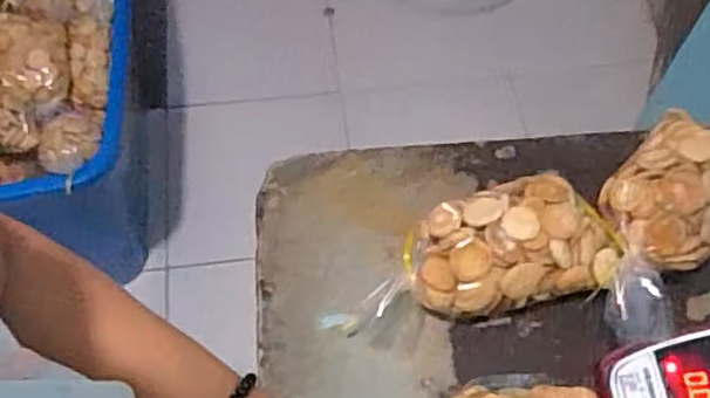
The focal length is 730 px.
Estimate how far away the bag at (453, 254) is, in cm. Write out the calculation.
Opposite edges: (322, 317), (621, 254)
Physical size ≈ 25.9 cm
Apparent size = √((621 − 322)² + (317 − 254)²) = 306 px
Depth = focal length × physical size ÷ apparent size = 730 × 25.9 ÷ 306 = 61.8 cm
